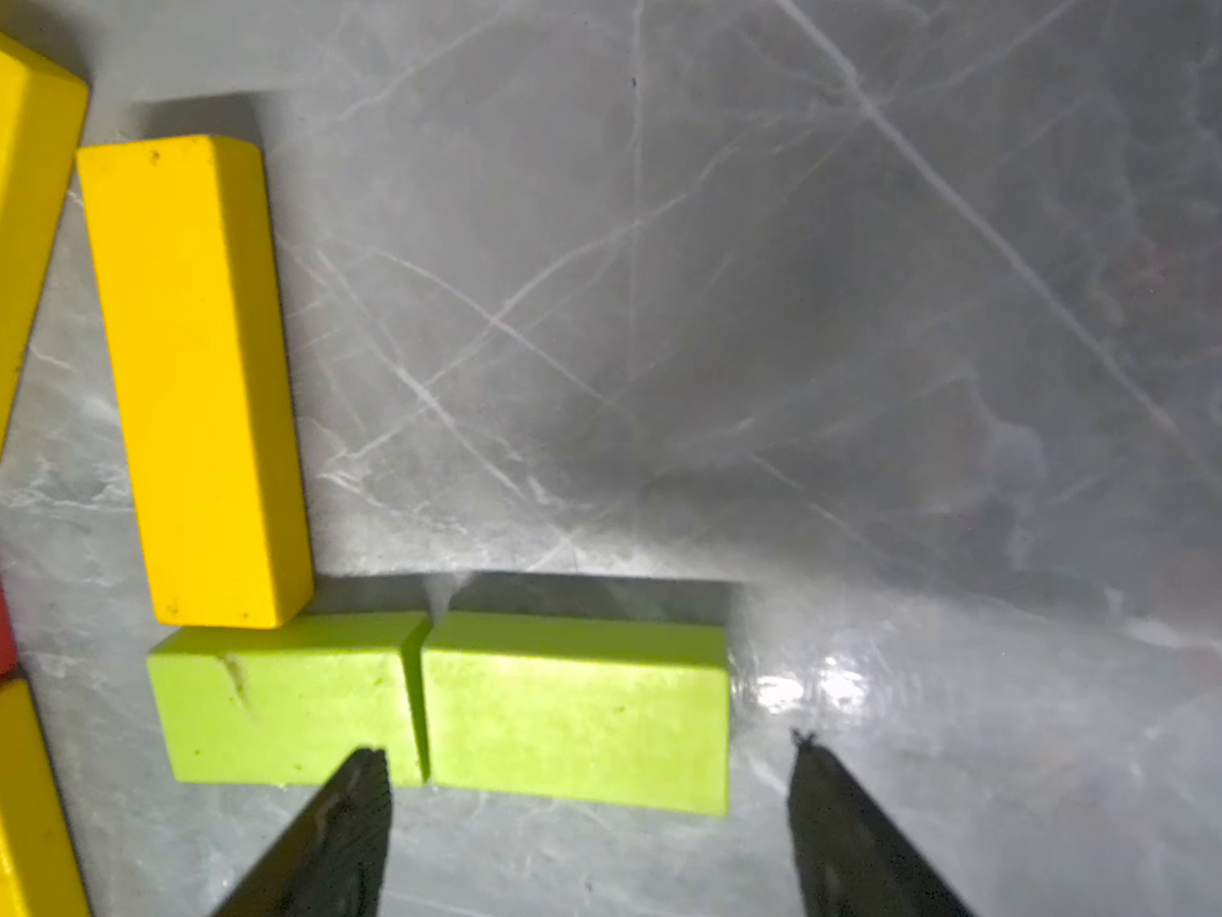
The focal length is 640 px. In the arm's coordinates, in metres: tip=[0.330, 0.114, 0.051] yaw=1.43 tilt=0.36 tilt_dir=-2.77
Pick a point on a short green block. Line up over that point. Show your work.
Short green block: pixel (570, 710)
Where the gripper would land: (597, 680)
Offset right in the picture ≈ -0.006 m
Offset up in the picture ≈ -0.007 m
Picture right, in the arm's axes = (cos(yaw), sin(yaw)) = (cos(1.43), sin(1.43)) = (0.140, 0.990)
Picture up, in the arm's axes = (-sin(yaw), cos(yaw)) = (-0.990, 0.140)
Move = offset right * picture right + offset up * picture up = -0.006 * (0.140, 0.990) + (-0.007) * (-0.990, 0.140) = (0.006, -0.007) m
Target = tip + move = (0.330, 0.114) + (0.006, -0.007) = (0.336, 0.107) m
Distance to move = sqrt(0.006^2 + (-0.007)^2) = 0.009 m
Lined up already (within 0.02 m)? 0.009 < 0.02, so yes
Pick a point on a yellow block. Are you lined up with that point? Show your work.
Yellow block: pixel (176, 199)
Where the gripper would land: (597, 680)
Offset right in the picture ≈ -0.081 m
Offset up in the picture ≈ 0.084 m
Picture right, in the arm's axes = (cos(yaw), sin(yaw)) = (cos(1.43), sin(1.43)) = (0.140, 0.990)
Picture up, in the arm's axes = (-sin(yaw), cos(yaw)) = (-0.990, 0.140)
Move = offset right * picture right + offset up * picture up = -0.081 * (0.140, 0.990) + 0.084 * (-0.990, 0.140) = (-0.095, -0.068) m
Target = tip + move = (0.330, 0.114) + (-0.095, -0.068) = (0.235, 0.046) m
Distance to move = sqrt((-0.095)^2 + (-0.068)^2) = 0.117 m
Lined up (within 0.02 m)? 0.117 >= 0.02, so no
